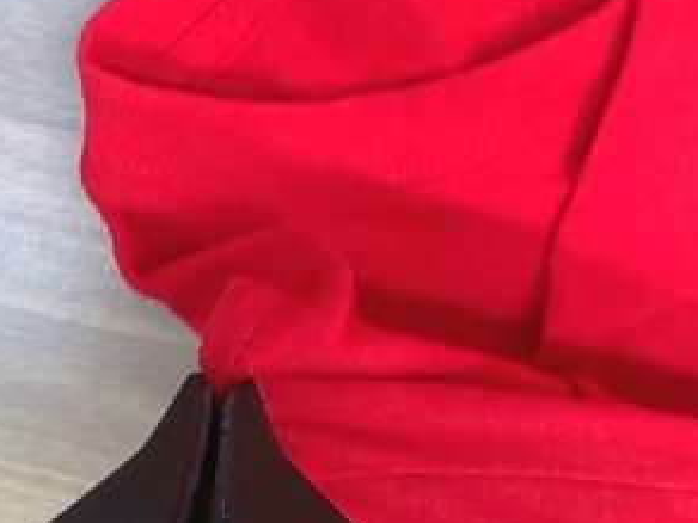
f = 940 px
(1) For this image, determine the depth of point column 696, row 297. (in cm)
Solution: around 22.4 cm
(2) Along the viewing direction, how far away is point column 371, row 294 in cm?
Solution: around 21.2 cm
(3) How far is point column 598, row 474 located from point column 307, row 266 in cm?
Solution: around 9.3 cm
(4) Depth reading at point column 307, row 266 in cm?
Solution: around 20.1 cm
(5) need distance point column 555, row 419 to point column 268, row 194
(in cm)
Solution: around 8.6 cm
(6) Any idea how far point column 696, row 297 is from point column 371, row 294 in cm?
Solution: around 7.6 cm
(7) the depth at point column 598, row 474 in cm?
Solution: around 23.5 cm
